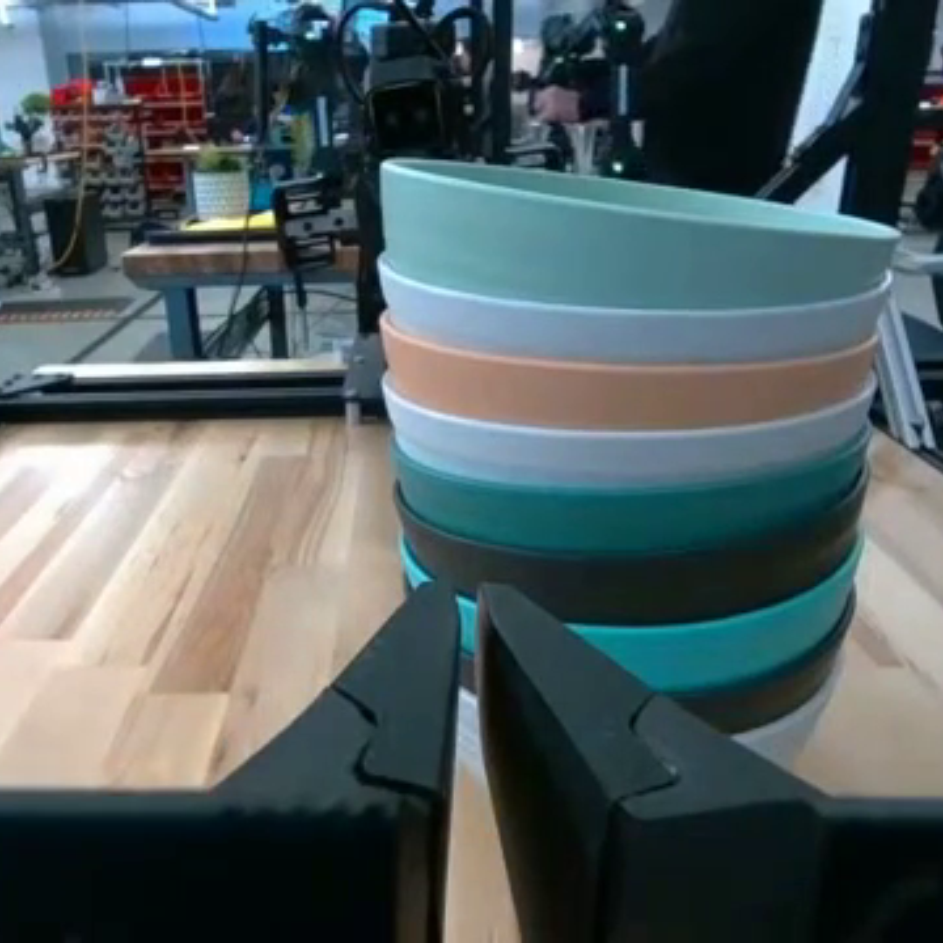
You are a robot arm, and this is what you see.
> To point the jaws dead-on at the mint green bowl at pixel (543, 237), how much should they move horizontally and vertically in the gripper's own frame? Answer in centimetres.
Shift 2.3 centimetres right and 4.1 centimetres up.
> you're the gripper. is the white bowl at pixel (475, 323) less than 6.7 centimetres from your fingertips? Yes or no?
no
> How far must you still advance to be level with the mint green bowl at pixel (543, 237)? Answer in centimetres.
11.1 centimetres in the pointing direction.
